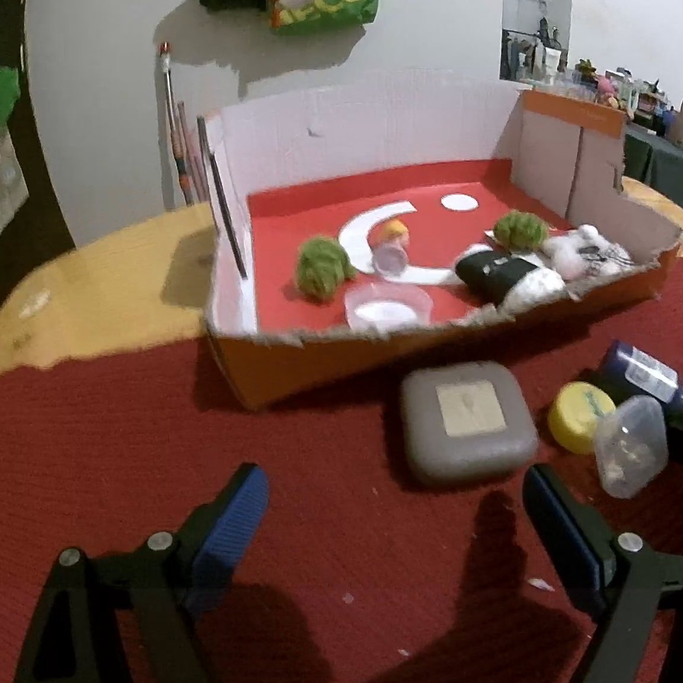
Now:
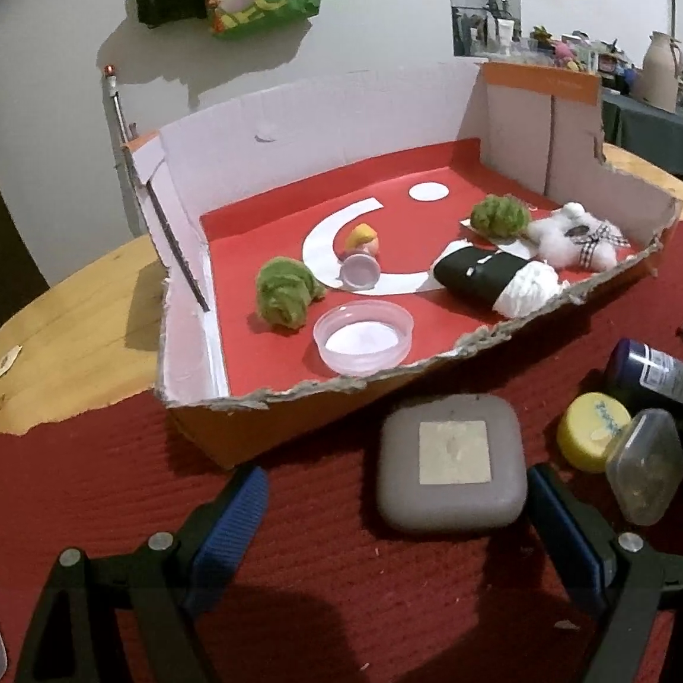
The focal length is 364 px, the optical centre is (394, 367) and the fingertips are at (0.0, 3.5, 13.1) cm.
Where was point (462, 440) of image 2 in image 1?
[475, 397]
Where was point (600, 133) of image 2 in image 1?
[621, 165]
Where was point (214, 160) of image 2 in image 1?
[267, 146]
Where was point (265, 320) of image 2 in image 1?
[300, 289]
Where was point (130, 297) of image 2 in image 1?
[169, 259]
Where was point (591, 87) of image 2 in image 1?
[617, 121]
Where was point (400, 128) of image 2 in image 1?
[439, 141]
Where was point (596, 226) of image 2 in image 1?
[605, 247]
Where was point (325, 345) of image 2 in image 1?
[354, 312]
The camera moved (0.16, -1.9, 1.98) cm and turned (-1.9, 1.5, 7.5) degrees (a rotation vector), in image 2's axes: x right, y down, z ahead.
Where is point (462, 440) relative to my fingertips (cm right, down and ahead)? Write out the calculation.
Match in image 1: (475, 397)
Lens distortion: small
Corrected for the turn = (475, 397) rotated by (1.9, -1.5, -7.5) degrees = (467, 375)
Parallax in y = 375 − 440 = -65 px
Pixels from centre = 375 − 367 = 8 px
Depth = (focal length × move down − pixels from centre × move ahead) / parallax = (364 × (-1.9) − 8 × 1.98) / (-65) = (-691.6 − 15.84) / (-65) = -707.44 / (-65) = 10.9 cm
Right of the camera = (x − centre x) × depth / focal length = (462 − 394) × 10.9 / 364 = 2.0 cm
Down from the camera = (y − centre y) × depth / focal length = (440 − 367) × 10.9 / 364 = 2.2 cm
Offset = (right, down, depth) − fingertips = (2.0, 2.2, 10.9) − (0.0, 3.5, 13.1) = (2.0, -1.3, -2.2) cm
Between the fingers? maybe
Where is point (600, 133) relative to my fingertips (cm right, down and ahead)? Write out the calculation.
Match in image 1: (621, 165)
Lens distortion: large, but it has little effect on this depth
Corrected for the turn = (621, 165) rotated by (1.9, -1.5, -7.5) degrees = (583, 124)
Parallax in x = 583 − 600 = -17 px
Pixels from centre = 583 − 394 = 189 px
Depth = (focal length × move right − pixels from centre × move ahead) / parallax = (364 × 0.16 − 189 × 1.98) / (-17) = (58.24 − 374.22) / (-17) = -315.98 / (-17) = 18.6 cm
Right of the camera ≈ 14.5 cm
Down from the camera ≈ -16.5 cm
Offset = (right, down, depth) − fingertips = (14.5, -16.5, 18.6) − (0.0, 3.5, 13.1) = (14.5, -20.0, 5.5) cm
Between the fingers? no
